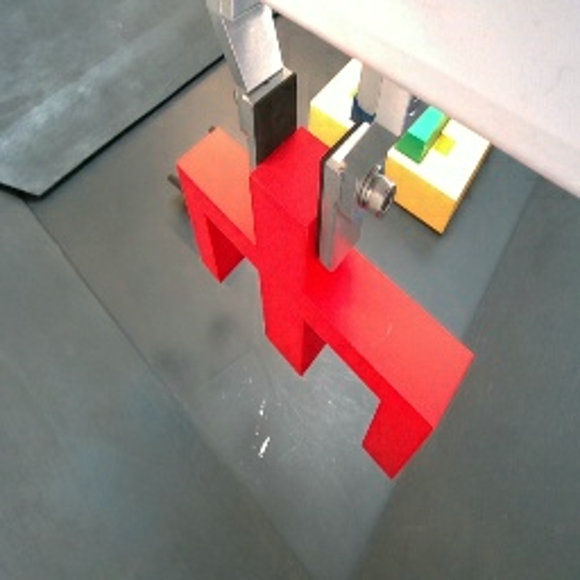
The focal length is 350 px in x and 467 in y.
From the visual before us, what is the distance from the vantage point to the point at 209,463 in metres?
0.342

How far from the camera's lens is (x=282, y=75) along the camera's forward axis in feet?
0.421

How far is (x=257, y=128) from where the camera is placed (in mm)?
128

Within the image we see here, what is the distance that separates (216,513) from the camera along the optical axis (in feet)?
1.007

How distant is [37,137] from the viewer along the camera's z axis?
0.504m

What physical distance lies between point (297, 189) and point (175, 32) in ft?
1.964

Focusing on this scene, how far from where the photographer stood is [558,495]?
253mm

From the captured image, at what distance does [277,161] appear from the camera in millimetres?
138

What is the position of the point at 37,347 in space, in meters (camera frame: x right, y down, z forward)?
(-0.235, 0.042, 0.335)

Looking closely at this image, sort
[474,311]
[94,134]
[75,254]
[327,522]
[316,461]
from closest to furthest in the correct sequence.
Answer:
[327,522], [316,461], [474,311], [75,254], [94,134]

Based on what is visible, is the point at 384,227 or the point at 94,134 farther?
the point at 94,134

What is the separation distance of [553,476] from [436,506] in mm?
89

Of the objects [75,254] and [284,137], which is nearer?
[284,137]

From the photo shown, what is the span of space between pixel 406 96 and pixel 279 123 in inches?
2.21

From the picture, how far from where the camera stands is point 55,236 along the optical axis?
48.3 centimetres

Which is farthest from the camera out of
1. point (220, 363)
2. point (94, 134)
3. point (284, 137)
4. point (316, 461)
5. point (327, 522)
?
point (94, 134)

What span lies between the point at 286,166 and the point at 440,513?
10.83 inches

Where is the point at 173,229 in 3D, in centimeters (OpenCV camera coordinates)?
(-15.2, -6.2, 48.9)

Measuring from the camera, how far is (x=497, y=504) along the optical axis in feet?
0.900

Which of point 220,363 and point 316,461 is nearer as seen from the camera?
point 316,461

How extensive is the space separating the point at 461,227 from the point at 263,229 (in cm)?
43.0

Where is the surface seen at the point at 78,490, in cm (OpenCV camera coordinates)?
(-15.4, 11.3, 26.2)

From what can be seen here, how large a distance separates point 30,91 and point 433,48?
0.614m
